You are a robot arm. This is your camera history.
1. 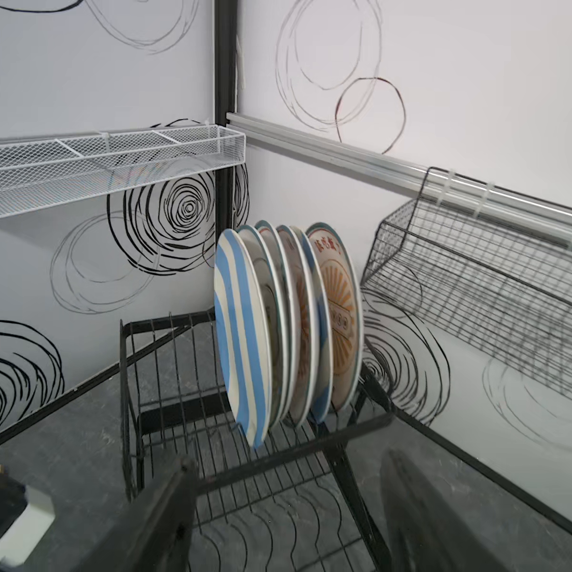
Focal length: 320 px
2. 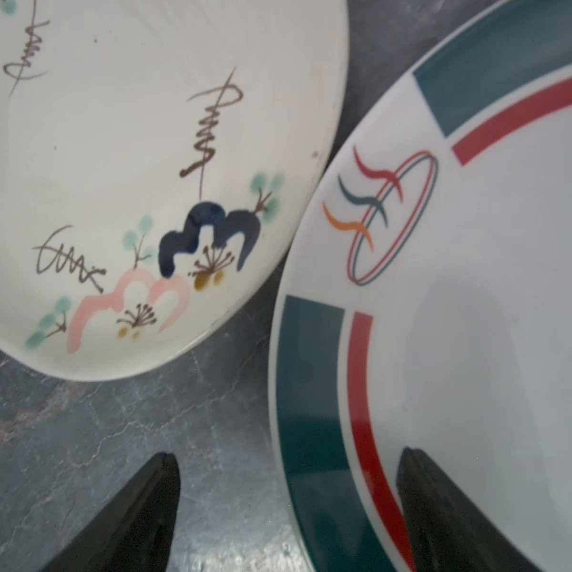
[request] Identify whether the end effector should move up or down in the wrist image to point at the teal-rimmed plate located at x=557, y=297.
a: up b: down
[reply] a
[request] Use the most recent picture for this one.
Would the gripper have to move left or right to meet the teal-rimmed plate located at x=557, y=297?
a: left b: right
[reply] b
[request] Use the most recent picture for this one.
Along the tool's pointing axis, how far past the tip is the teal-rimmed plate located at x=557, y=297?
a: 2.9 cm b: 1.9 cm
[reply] b
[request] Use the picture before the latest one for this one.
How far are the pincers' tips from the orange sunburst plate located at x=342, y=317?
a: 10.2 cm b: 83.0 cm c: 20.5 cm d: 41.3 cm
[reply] c
